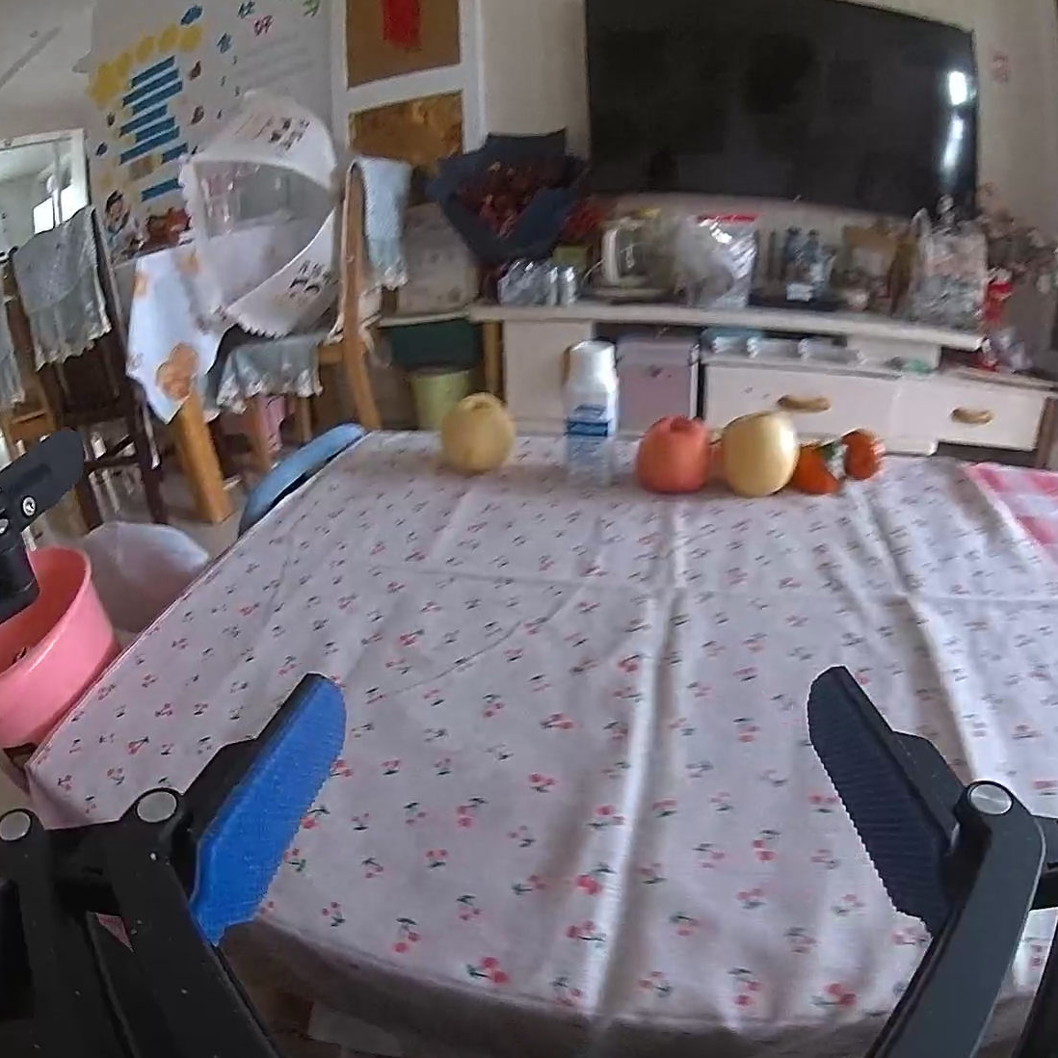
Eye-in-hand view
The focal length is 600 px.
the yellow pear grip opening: 80 mm.
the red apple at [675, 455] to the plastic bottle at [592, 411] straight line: 89 mm.
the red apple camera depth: 545 mm.
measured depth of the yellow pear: 597 mm.
